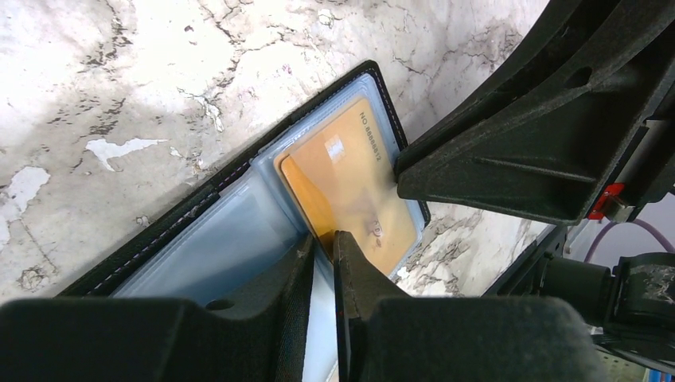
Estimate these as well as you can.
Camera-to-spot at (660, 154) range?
13.3 centimetres
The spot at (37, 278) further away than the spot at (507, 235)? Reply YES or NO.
NO
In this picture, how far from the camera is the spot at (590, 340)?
3.2 centimetres
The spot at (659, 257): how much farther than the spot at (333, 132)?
15.9 centimetres
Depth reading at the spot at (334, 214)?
15.1 centimetres
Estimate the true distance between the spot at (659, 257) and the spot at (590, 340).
38.5 centimetres
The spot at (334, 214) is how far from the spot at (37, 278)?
10.0 centimetres
